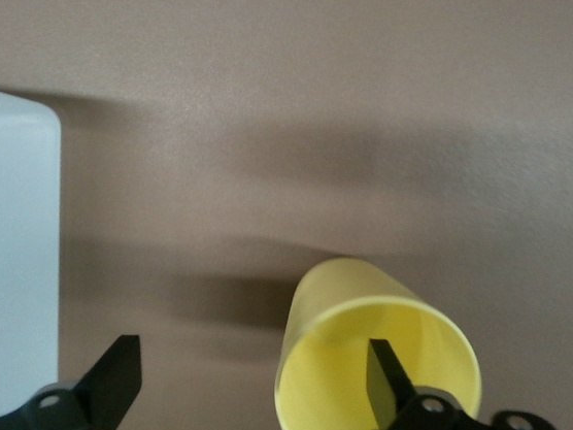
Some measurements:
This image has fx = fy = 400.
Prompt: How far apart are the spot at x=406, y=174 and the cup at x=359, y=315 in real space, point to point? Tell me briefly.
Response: Roughly 8 centimeters.

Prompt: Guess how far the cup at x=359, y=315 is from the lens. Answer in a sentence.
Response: The depth is 23 centimeters.

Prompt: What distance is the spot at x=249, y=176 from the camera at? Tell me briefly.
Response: Roughly 22 centimeters from the viewpoint.

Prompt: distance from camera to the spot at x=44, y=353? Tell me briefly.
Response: Roughly 23 centimeters.

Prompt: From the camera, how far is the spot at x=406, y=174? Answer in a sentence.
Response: I'd say 22 centimeters.

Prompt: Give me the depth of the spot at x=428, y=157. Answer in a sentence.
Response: That's 22 centimeters.

